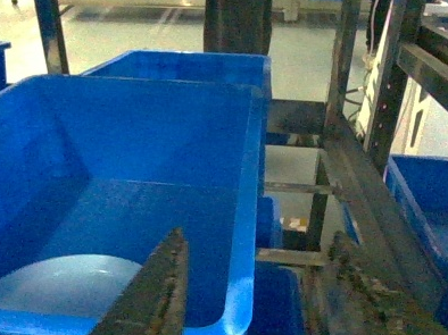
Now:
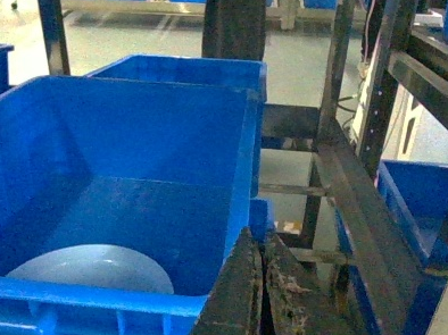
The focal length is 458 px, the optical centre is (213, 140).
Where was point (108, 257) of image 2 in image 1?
[104, 267]
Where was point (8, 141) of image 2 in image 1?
[1, 145]
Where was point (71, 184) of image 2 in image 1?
[69, 187]
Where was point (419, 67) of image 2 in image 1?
[429, 59]
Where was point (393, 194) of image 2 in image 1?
[403, 190]
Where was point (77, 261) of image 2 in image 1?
[75, 271]
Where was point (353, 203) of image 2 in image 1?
[363, 203]
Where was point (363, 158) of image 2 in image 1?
[371, 154]
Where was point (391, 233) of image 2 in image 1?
[404, 235]
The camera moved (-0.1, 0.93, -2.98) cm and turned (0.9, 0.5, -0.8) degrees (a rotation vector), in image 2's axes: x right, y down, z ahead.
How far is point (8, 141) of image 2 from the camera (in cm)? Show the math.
Same point in image 1: (1, 145)
Lens distortion: small
Without the rotation = (1, 145) rotated by (-0.9, -0.5, 0.8) degrees = (-4, 149)
Shift in x = -4 − 8 = -12 px
Pixels from centre = -4 − 213 = -217 px
Depth = (focal length × move right − pixels from centre × move ahead) / shift = (458 × (-0.1) − (-217) × (-2.98)) / (-12) = (-45.8 − 646.66) / (-12) = -692.46 / (-12) = 57.7 cm
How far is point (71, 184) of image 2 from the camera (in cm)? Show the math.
Same point in image 1: (69, 187)
Lens distortion: small
Without the rotation = (69, 187) rotated by (-0.9, -0.5, 0.8) degrees = (64, 192)
Shift in y = 192 − 184 = 8 px, too small to triangulate
Depth by eye ≈ 69.7 cm
